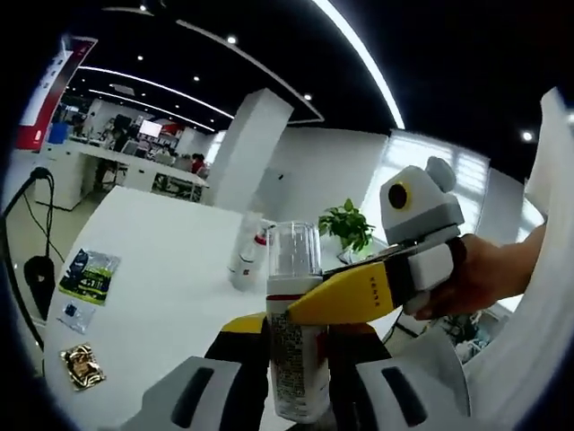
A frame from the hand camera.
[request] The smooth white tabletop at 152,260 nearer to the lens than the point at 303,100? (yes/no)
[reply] Yes
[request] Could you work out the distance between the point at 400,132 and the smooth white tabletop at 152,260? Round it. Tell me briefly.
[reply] 3.3m or so.
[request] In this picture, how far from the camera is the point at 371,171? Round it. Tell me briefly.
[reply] Looks like 2.7m.
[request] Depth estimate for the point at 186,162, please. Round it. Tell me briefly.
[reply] I'd say 3.6m.
